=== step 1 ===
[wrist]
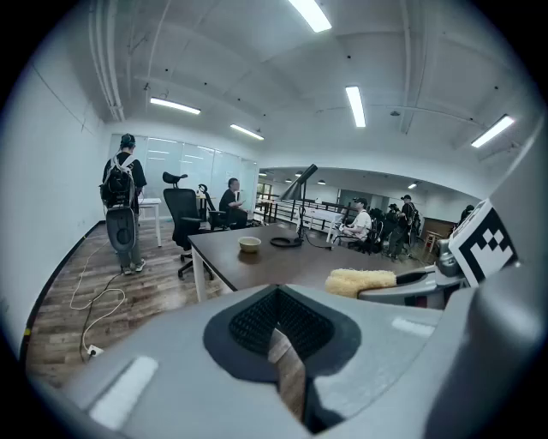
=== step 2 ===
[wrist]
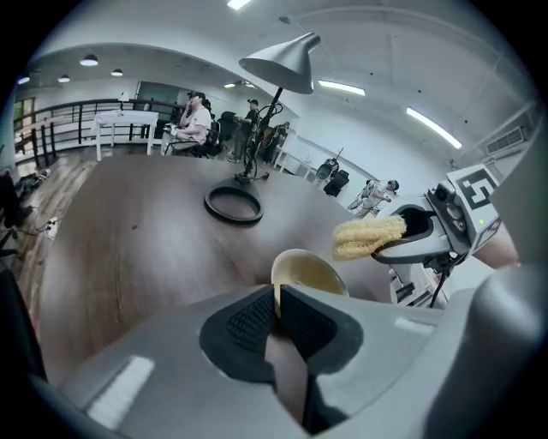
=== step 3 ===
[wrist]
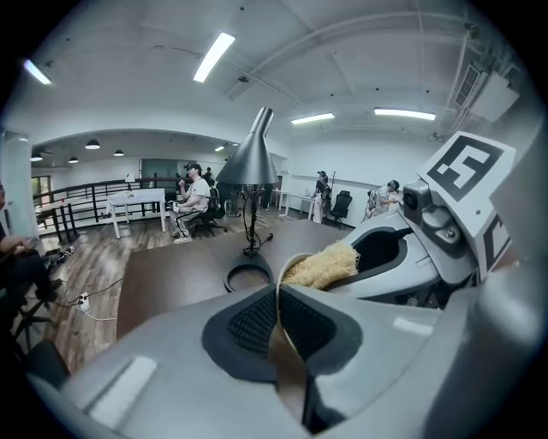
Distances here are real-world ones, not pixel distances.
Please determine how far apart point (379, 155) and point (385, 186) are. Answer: 1.30 meters.
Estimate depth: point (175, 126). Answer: 2.09 meters.
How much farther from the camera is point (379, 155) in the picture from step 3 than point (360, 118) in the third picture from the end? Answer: 0.84 meters.
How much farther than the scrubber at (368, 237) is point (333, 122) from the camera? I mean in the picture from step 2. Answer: 2.99 meters.
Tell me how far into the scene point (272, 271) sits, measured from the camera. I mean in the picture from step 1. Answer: 0.50 meters.
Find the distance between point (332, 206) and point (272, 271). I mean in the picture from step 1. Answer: 3.79 meters.
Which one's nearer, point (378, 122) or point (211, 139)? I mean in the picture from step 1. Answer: Point (378, 122).
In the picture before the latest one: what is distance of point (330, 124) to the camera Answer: 3.20 meters.
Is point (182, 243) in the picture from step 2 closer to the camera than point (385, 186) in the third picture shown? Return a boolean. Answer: True
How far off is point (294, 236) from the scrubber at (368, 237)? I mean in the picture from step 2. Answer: 0.19 meters.
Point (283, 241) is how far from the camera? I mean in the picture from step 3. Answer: 0.64 meters.
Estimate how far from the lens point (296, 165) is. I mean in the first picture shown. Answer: 4.27 meters.
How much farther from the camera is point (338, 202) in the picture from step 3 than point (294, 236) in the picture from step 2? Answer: 3.20 meters.
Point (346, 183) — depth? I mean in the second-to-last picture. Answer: 3.31 meters.
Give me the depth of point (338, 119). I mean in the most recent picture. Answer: 2.85 meters.
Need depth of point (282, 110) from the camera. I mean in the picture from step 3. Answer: 2.98 meters.
